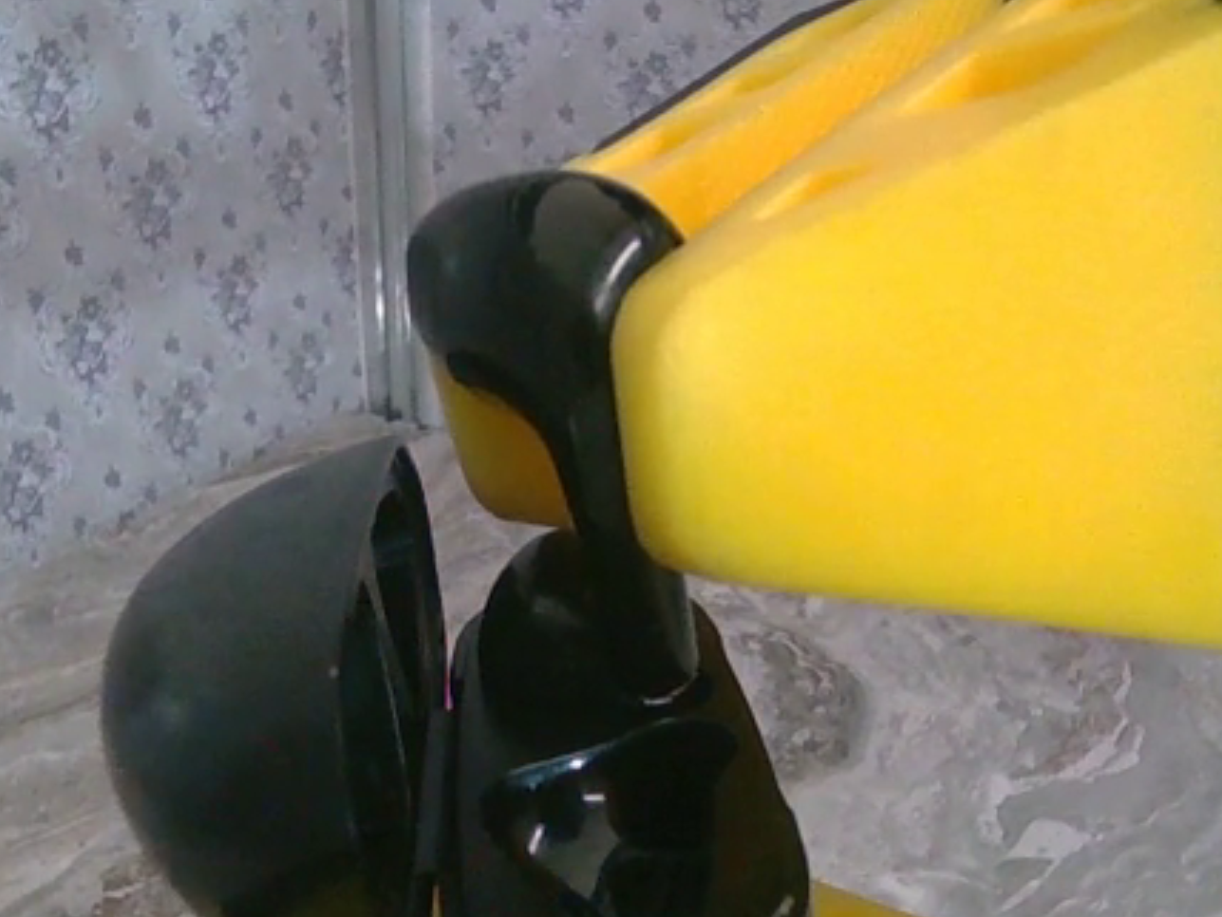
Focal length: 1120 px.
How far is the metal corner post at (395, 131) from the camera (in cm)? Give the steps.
Actual size: about 5.3 cm
Opposite edges: (353, 133), (430, 130)
Size in pixels = sqrt((430 - 353)^2 + (133 - 130)^2) = 77 px
Depth = focal length * actual size / size in pixels = 1120 * 5.3 / 77 = 77.1 cm
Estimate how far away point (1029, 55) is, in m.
0.063
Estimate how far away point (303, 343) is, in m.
0.774
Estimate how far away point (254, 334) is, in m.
0.730
